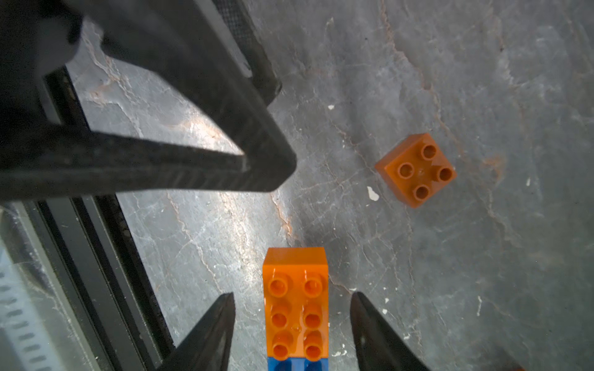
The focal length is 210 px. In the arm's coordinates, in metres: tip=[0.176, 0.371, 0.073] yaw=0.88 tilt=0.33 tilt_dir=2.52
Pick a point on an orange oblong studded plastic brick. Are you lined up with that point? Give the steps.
Orange oblong studded plastic brick: at (415, 169)
Where the gripper would land: (292, 295)
Error right in the image ~ 0.074 m
Error up in the image ~ 0.055 m
Image right, in the arm's axes = (cos(yaw), sin(yaw)) = (cos(0.88), sin(0.88)) = (0.637, 0.771)
Image up, in the arm's axes = (-sin(yaw), cos(yaw)) = (-0.771, 0.637)
Move = error right * image right + error up * image up = 0.074 * (0.637, 0.771) + 0.055 * (-0.771, 0.637) = (0.005, 0.092) m
Goal = tip + move = (0.176, 0.371) + (0.005, 0.092) = (0.181, 0.463) m
Length of the move = sqrt(0.005**2 + 0.092**2) = 0.092 m
Lined up (within 0.02 m)? 0.092 >= 0.02, so no
